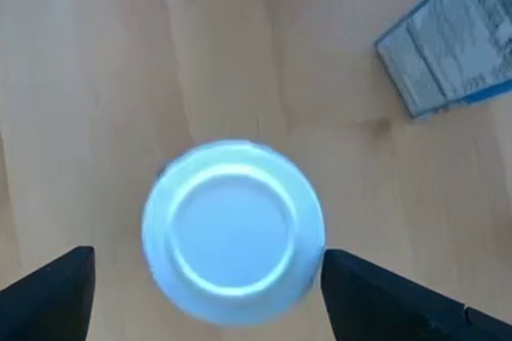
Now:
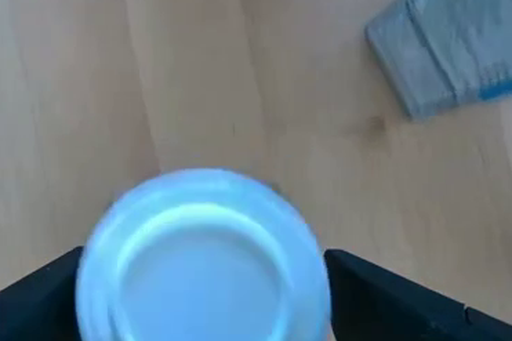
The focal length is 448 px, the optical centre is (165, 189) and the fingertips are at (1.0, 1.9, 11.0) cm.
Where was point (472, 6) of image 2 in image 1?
[456, 26]
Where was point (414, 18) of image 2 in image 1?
[413, 34]
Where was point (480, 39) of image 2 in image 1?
[463, 54]
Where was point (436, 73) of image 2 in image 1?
[432, 82]
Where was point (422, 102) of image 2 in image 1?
[422, 106]
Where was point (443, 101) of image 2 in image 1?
[438, 106]
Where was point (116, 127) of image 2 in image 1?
[158, 118]
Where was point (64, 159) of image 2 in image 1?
[113, 145]
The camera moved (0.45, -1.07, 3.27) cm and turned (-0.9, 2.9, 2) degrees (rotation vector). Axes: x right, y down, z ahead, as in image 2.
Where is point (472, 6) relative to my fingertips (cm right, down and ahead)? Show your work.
In image 1: (456, 26)
Lens distortion: small
Corrected for the turn = (456, 26) rotated by (0.9, -2.9, -2) degrees = (421, 14)
Parallax in x = 421 - 472 = -51 px
Pixels from centre = 421 - 165 = 256 px
Depth = (focal length * move right - pixels from centre * move ahead) / parallax = (448 * 0.45 - 256 * 3.27) / (-51) = (201.6 - 837.12) / (-51) = -635.52 / (-51) = 12.5 cm
Right of the camera: about 8.7 cm
Down from the camera: about -5.2 cm
Offset = (right, down, depth) - fingertips = (8.7, -5.2, 12.5) - (1.0, 1.9, 11.0) = (7.7, -7.1, 1.5) cm
Between the fingers? no
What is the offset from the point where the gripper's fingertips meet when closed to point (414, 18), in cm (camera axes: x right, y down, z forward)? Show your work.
In image 1: (413, 34)
Lens distortion: small
Corrected for the turn = (413, 34) rotated by (0.9, -2.9, -2) degrees = (380, 22)
Parallax in x = 380 - 414 = -34 px
Pixels from centre = 380 - 165 = 215 px
Depth = (focal length * move right - pixels from centre * move ahead) / parallax = (448 * 0.45 - 215 * 3.27) / (-34) = (201.6 - 703.05) / (-34) = -501.45 / (-34) = 14.7 cm
Right of the camera: about 8.3 cm
Down from the camera: about -5.7 cm
Offset = (right, down, depth) - fingertips = (8.3, -5.7, 14.7) - (1.0, 1.9, 11.0) = (7.3, -7.6, 3.7) cm
Between the fingers? no
